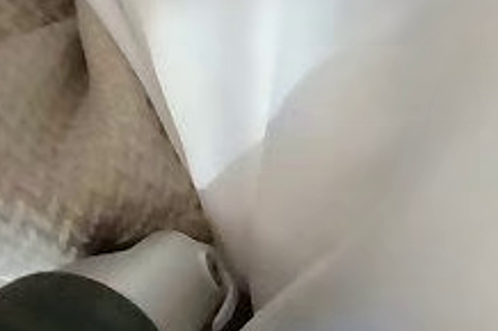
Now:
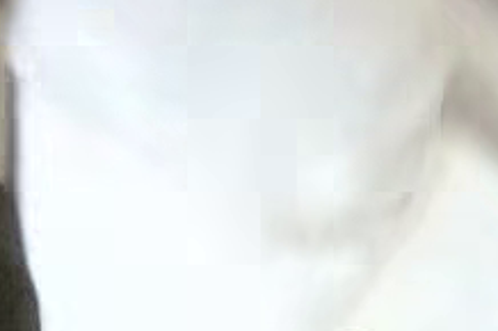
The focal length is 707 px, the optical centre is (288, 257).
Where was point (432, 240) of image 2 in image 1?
out of view
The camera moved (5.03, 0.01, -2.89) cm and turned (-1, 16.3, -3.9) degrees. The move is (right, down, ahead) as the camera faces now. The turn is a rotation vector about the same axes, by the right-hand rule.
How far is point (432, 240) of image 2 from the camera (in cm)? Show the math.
Same point in image 1: out of view, so can't triangulate
Depth by eye: about 39.1 cm
